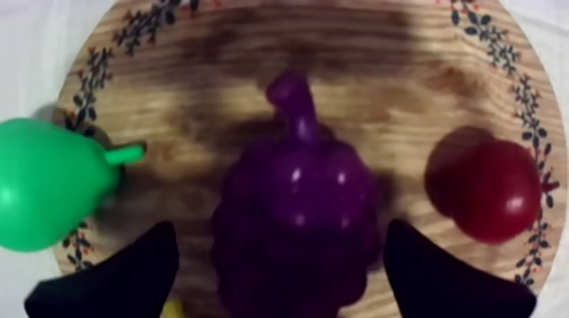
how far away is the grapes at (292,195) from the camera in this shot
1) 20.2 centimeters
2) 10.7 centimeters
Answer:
2
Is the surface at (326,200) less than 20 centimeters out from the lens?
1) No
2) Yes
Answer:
2
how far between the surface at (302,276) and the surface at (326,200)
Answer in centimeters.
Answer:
3.0 centimeters.
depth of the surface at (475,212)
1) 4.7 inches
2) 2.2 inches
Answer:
1
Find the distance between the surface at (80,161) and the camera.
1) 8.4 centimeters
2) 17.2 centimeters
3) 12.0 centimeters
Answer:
3
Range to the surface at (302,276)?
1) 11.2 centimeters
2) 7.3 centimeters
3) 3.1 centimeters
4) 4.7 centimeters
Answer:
1
